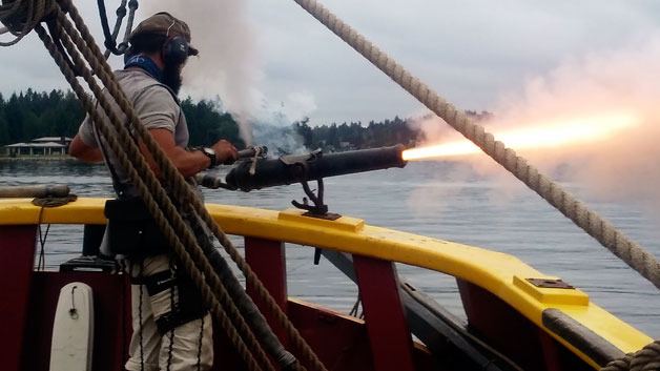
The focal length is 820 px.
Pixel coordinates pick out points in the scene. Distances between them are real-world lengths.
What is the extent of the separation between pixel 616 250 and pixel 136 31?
2311 mm

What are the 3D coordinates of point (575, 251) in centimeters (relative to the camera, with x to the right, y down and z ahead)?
(546, 147, 1830)

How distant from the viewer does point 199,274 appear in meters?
2.99

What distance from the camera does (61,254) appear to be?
45.4 feet

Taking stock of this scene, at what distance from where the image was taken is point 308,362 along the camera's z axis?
2975 mm

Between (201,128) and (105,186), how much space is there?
2744 cm

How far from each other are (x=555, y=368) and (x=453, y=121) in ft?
3.36

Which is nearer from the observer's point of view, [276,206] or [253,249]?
[253,249]

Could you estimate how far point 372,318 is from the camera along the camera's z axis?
12.2ft

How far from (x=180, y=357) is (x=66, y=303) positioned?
766 mm

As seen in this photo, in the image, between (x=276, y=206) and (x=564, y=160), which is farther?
(x=276, y=206)

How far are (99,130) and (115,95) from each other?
22cm

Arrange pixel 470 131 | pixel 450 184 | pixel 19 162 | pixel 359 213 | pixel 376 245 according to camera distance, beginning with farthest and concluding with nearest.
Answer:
pixel 19 162 → pixel 450 184 → pixel 359 213 → pixel 376 245 → pixel 470 131

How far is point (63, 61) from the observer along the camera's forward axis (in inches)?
118

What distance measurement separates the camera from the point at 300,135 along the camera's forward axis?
4926 millimetres

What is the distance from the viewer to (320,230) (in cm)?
380

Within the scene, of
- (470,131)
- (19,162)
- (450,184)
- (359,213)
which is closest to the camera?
(470,131)

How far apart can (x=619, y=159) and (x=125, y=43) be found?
2394 millimetres

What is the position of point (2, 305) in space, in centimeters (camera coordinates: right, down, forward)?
(-159, 58, 399)

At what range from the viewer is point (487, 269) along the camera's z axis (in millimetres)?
3381

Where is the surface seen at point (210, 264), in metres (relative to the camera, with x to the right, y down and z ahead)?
(-0.46, 0.31, 3.19)

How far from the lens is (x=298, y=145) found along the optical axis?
4.80 m

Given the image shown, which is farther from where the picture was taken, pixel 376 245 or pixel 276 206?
pixel 276 206
